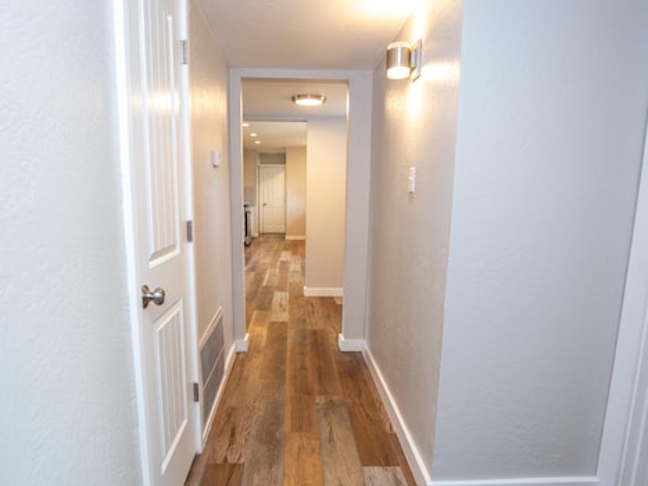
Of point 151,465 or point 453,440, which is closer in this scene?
point 151,465

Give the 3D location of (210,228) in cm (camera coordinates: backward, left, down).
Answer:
(-228, 65, -8)

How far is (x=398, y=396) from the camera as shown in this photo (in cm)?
219

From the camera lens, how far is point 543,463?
5.49 ft

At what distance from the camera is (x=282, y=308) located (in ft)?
14.9

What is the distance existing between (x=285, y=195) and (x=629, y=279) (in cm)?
978

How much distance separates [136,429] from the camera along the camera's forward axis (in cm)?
119

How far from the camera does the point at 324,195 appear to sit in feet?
17.0

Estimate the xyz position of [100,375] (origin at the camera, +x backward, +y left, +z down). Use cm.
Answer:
(-97, 55, 33)

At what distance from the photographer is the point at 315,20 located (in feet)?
7.12

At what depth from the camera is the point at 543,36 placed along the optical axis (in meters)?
1.46

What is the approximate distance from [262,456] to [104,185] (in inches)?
59.3

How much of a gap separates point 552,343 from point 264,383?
1779 millimetres

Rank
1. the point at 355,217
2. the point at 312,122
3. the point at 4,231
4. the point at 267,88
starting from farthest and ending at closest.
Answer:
the point at 312,122, the point at 267,88, the point at 355,217, the point at 4,231

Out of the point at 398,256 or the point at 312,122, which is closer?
the point at 398,256

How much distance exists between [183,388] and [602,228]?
5.87 ft

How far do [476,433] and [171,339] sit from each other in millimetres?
1273

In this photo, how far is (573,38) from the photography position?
1477 millimetres

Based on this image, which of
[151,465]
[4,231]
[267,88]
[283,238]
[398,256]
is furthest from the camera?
[283,238]

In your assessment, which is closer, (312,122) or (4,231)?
(4,231)

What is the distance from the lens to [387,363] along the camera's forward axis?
8.15 feet

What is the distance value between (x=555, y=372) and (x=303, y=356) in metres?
1.97

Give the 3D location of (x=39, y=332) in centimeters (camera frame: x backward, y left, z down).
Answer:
(-73, 53, 17)
